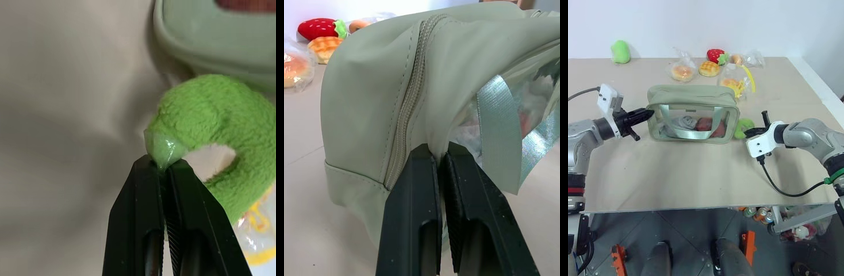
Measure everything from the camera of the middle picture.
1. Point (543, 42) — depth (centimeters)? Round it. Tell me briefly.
By my estimate, point (543, 42) is 11 cm from the camera.
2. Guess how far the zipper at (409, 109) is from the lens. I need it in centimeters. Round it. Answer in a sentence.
The zipper at (409, 109) has a depth from the camera of 11 cm.
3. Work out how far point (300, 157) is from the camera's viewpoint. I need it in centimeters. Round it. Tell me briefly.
Looking through the camera, point (300, 157) is about 26 cm away.
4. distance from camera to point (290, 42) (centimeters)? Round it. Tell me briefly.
Along the camera's viewing axis, point (290, 42) is 42 cm out.
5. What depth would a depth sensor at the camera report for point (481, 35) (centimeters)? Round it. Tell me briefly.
Measured from the camera, point (481, 35) is 10 cm away.
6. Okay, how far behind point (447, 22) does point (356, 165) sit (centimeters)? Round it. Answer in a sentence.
How much farther point (356, 165) is than point (447, 22) from the camera: 3 cm.
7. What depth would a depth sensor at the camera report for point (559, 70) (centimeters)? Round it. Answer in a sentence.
The estimated depth of point (559, 70) from the camera is 16 cm.
